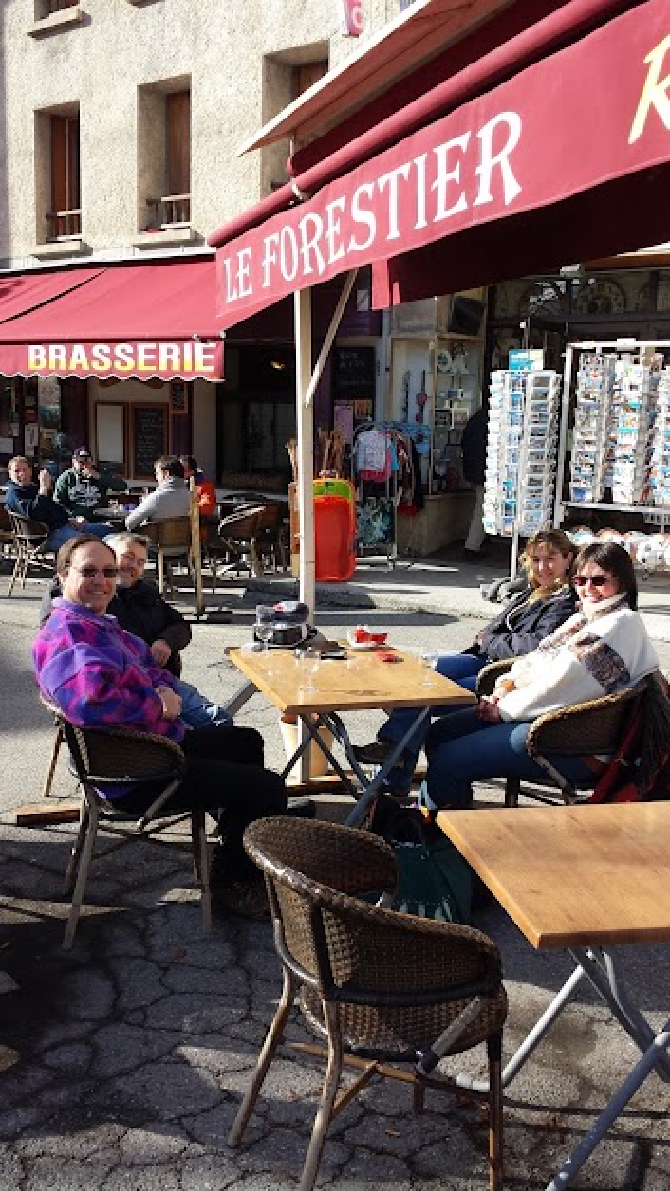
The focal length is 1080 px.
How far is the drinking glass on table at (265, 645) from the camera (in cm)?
494.5
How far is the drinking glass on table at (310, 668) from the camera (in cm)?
457.8
